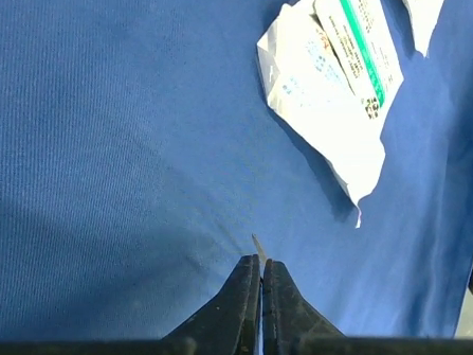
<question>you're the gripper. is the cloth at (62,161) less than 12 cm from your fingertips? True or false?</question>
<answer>true</answer>
